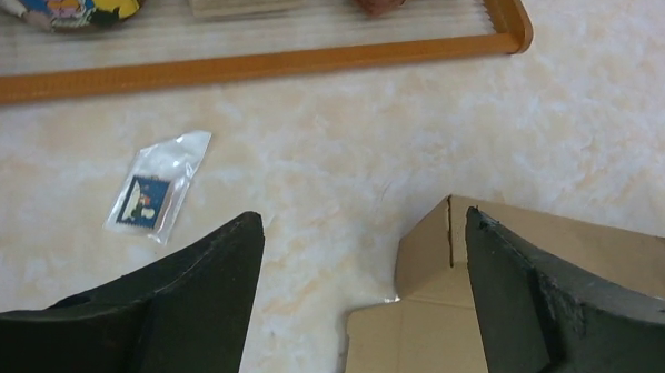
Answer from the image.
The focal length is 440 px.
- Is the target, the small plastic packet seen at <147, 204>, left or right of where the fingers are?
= left
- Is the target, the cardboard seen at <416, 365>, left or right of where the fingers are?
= right
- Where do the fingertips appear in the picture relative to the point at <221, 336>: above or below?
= Above.
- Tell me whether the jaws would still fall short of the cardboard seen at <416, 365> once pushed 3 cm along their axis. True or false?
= False.
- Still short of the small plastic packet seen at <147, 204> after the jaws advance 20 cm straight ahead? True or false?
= False.
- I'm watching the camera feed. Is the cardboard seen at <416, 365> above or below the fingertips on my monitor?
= Below.
